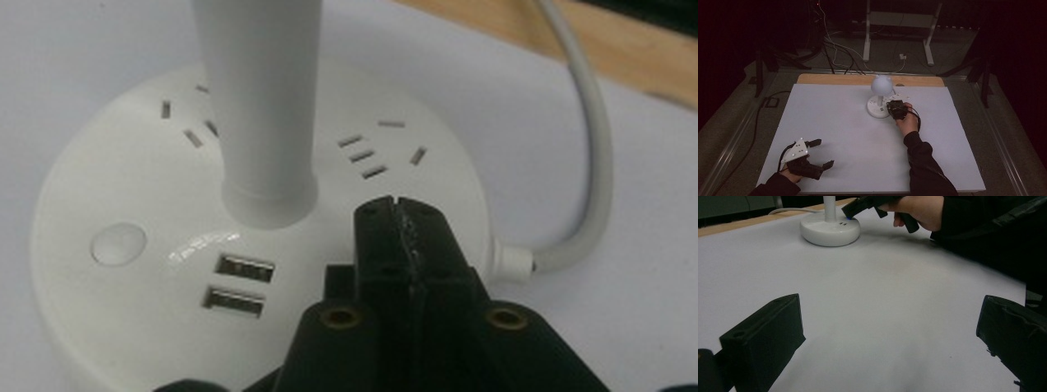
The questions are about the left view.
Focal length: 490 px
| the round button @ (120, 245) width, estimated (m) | 0.012 |
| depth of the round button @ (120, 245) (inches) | 4.5 |
